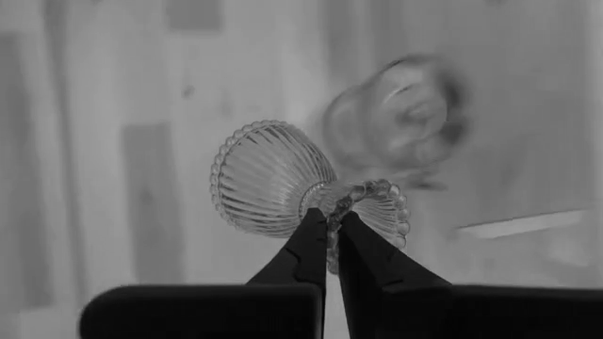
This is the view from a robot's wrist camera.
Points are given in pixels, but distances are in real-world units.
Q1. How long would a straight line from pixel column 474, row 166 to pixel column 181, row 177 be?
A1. approx. 28.0 centimetres

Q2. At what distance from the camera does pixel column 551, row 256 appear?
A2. approx. 33.3 centimetres

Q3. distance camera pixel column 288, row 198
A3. approx. 13.5 centimetres

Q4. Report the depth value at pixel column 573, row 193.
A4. approx. 33.6 centimetres

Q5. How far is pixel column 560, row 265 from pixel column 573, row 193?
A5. approx. 8.0 centimetres

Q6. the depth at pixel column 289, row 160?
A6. approx. 13.8 centimetres

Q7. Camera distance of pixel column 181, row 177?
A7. approx. 25.4 centimetres

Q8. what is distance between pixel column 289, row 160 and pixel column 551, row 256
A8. approx. 35.2 centimetres

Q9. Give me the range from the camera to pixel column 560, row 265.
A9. approx. 33.5 centimetres

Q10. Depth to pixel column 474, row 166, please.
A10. approx. 31.1 centimetres

